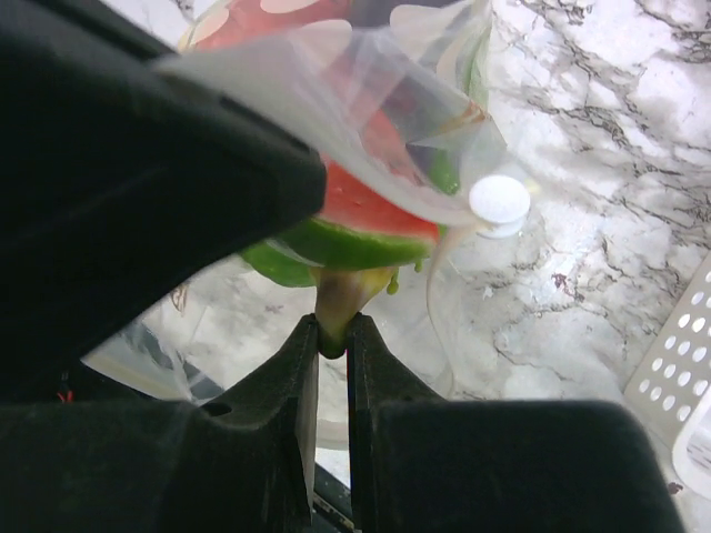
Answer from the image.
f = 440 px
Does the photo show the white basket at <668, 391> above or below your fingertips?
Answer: Below
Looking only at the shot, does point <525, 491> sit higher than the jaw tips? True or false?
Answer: False
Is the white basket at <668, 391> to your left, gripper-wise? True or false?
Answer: False
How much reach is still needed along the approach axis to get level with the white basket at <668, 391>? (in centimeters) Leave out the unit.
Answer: 1.7
